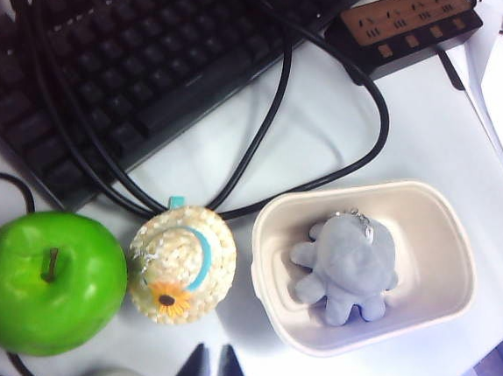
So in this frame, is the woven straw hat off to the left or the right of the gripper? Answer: Left
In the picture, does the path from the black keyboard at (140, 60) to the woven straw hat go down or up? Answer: Down
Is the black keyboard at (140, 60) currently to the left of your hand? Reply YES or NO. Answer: YES
